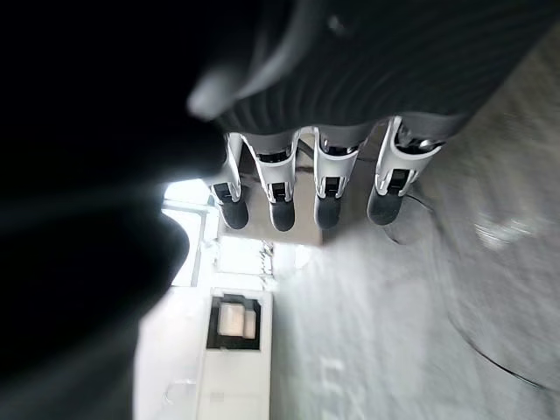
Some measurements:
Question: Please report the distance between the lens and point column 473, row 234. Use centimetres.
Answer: 69.4 cm

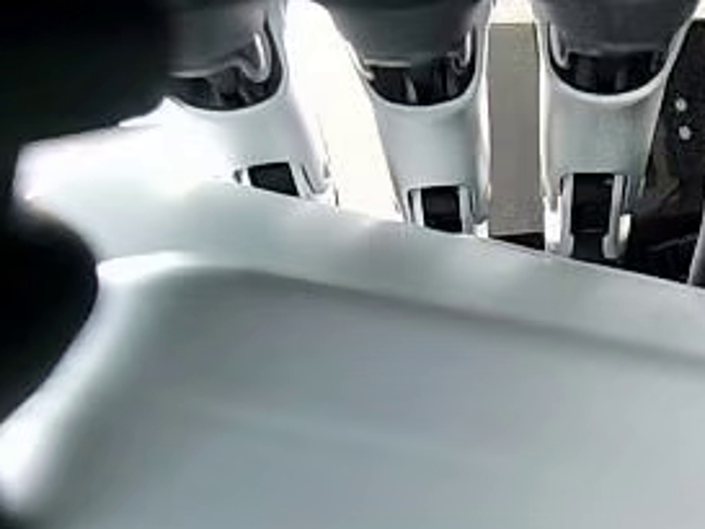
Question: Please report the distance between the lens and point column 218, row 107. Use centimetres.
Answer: 11.7 cm

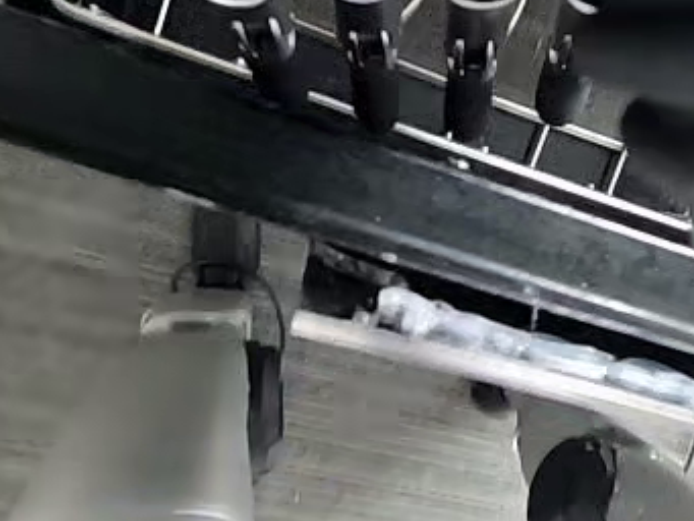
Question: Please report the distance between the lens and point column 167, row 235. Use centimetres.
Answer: 71.6 cm

